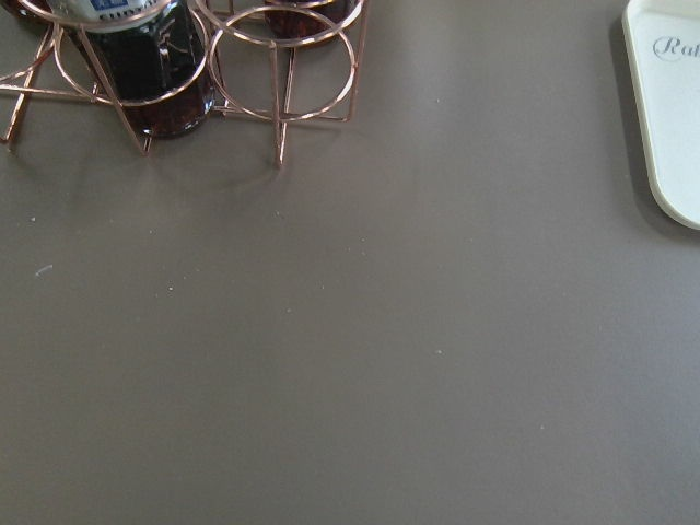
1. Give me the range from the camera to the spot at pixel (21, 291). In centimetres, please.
Approximately 29.0 cm.
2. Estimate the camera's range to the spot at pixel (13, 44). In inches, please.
About 13.3 in from the camera.
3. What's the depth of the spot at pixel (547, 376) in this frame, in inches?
Somewhere near 12.3 in.
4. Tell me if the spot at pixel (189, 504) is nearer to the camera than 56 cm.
Yes.
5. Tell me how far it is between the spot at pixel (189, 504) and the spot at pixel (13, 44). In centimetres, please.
Somewhere around 31.5 cm.
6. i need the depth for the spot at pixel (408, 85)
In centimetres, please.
The depth is 36.6 cm.
